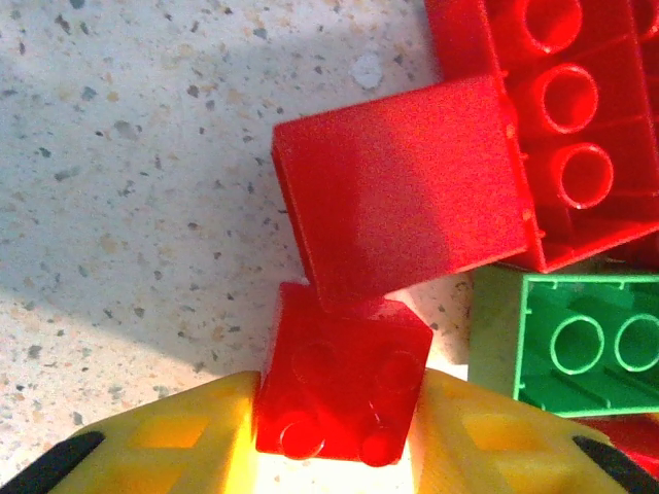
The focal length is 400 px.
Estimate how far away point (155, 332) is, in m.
0.09
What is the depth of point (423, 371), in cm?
8.0
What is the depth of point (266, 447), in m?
0.08
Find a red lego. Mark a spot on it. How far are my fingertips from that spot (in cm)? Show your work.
Where the fingertips would meet: at (334, 393), depth ≈ 9.3 cm
Red lego: at (337, 398), depth ≈ 8.0 cm
Forward = object depth - fingertip depth = 8.0 - 9.3 = -1.3 cm
Right of the fingertips ≈ 0.0 cm
Down from the fingertips ≈ -0.4 cm
Straight-line distance = √(forward² + right² + down²) = √((-1.3)² + 0.0² + (-0.4)²) = 1.4 cm
